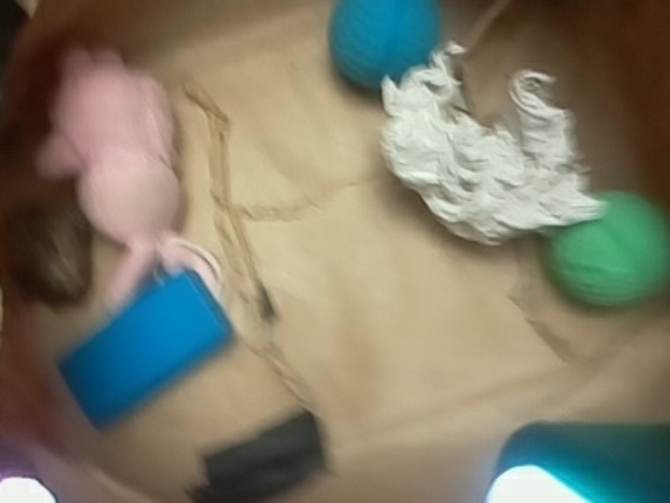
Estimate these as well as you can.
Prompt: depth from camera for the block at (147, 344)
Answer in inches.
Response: Maybe 7.5 in.

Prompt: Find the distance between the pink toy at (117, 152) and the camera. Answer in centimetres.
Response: The pink toy at (117, 152) sits about 18.3 cm away.

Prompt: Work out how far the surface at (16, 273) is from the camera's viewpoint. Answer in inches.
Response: 7.4 in from the camera.

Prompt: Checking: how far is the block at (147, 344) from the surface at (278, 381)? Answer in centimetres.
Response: I'd say 4.8 cm.

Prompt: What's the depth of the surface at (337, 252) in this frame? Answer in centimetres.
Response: Approximately 21.1 cm.

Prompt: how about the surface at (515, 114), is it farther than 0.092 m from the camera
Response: yep

